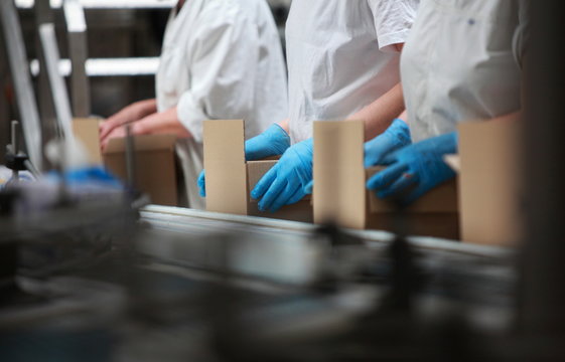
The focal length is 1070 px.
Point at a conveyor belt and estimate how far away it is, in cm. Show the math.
Location: (292, 229)
Edge pixels: (141, 214), (513, 253)
Span in the image = √((513 − 141)² + (253 − 214)²) = 374 px
True span ≈ 86.7 cm
Depth = focal length × true span / span in the image = 1070 × 86.7 / 374 = 248.0 cm
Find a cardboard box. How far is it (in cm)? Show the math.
Location: (362, 202)
Edge pixels: (314, 157), (457, 237)
Span in the image = √((457 − 314)² + (237 − 157)²) = 164 px
True span ≈ 32.9 cm
Depth = focal length × true span / span in the image = 1070 × 32.9 / 164 = 214.7 cm
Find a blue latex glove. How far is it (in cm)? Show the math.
Location: (415, 169)
Edge pixels: (377, 193), (456, 143)
Span in the image = √((456 − 377)² + (193 − 143)²) = 93 px
True span ≈ 18.3 cm
Depth = focal length × true span / span in the image = 1070 × 18.3 / 93 = 210.5 cm
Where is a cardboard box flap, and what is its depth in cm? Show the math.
Location: (339, 173)
Edge pixels: (337, 121), (341, 225)
Span in the image = √((341 − 337)² + (225 − 121)²) = 104 px
True span ≈ 21.3 cm
Depth = focal length × true span / span in the image = 1070 × 21.3 / 104 = 219.1 cm
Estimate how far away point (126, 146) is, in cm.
240.4
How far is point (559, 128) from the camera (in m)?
1.59
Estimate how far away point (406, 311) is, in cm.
176.0
